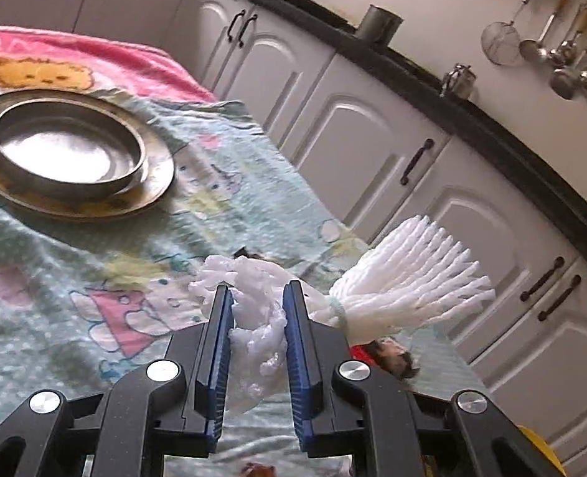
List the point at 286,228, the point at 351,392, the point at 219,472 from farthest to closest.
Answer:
the point at 286,228
the point at 219,472
the point at 351,392

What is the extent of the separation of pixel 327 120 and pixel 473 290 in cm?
89.8

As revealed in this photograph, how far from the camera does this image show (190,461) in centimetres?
17.2

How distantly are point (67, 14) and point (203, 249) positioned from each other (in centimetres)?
133.4

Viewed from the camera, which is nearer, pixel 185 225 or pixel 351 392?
pixel 351 392

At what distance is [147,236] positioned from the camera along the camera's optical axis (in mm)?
274

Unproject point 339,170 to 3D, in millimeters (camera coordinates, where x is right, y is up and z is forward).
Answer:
(123, 178, 995)

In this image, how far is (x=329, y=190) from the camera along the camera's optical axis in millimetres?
1026

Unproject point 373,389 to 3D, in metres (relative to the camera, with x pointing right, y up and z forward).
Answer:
(0.017, -0.032, 0.076)

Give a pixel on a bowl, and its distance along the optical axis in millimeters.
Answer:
(68, 152), 286 millimeters

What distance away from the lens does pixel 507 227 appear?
737 millimetres

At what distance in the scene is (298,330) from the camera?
10.1 cm

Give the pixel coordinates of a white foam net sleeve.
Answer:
[404,276]

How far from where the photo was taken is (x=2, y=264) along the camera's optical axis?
182 millimetres

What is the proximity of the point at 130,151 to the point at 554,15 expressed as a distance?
1430 mm

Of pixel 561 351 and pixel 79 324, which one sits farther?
pixel 561 351

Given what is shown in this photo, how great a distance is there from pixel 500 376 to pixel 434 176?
49.7 cm

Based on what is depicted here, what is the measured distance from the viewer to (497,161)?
0.722 m

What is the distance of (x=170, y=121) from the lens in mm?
419
